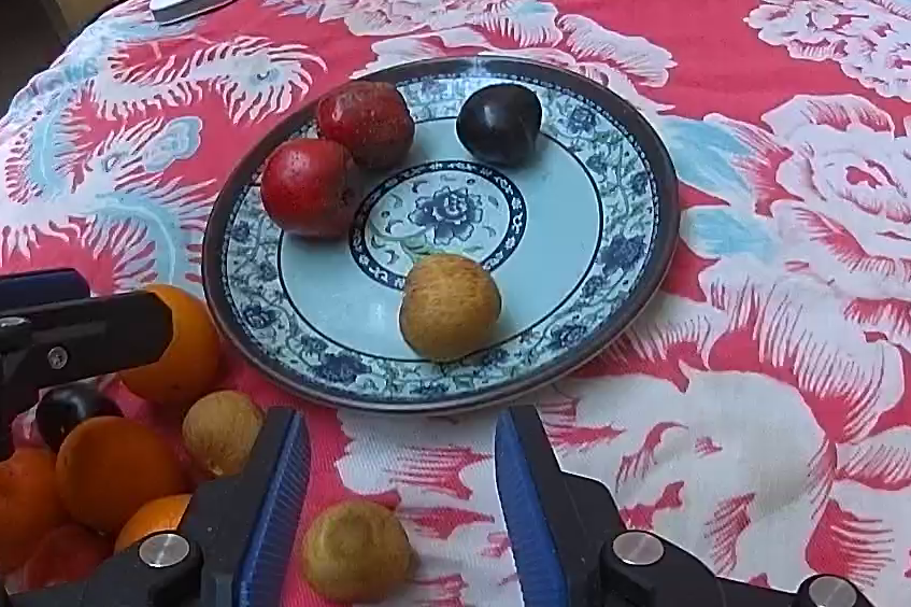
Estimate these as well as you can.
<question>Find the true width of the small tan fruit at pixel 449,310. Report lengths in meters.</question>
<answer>0.024</answer>
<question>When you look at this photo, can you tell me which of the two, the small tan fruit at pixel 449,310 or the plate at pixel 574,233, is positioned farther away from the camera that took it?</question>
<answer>plate</answer>
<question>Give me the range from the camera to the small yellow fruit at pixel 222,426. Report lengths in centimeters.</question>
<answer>15.5</answer>
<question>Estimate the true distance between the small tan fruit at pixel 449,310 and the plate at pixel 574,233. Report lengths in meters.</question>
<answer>0.055</answer>
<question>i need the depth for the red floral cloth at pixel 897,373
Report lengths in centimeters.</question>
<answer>14.0</answer>
